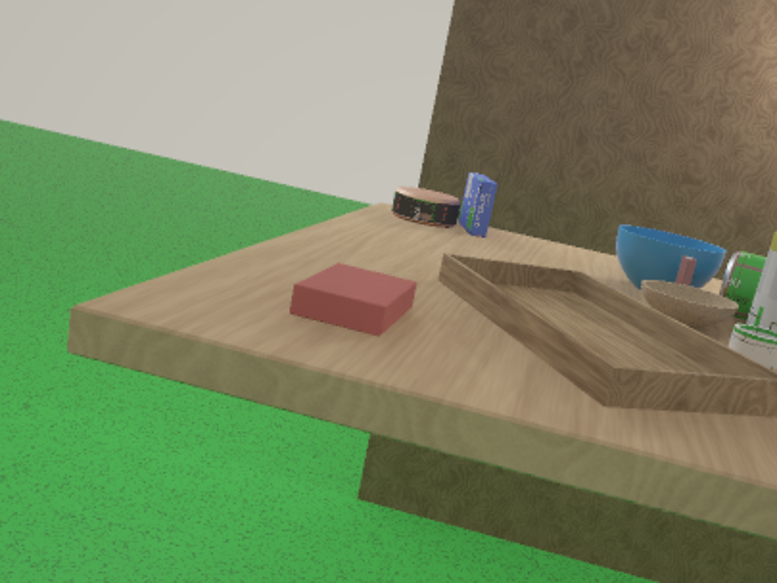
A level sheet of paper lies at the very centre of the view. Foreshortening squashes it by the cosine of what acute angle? 77°
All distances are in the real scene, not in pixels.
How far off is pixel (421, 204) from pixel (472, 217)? 2.6 inches
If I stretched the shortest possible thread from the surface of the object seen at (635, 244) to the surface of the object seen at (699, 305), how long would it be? 1.5 inches
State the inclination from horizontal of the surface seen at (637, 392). 90°
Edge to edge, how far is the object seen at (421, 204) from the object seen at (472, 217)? 0.3 inches
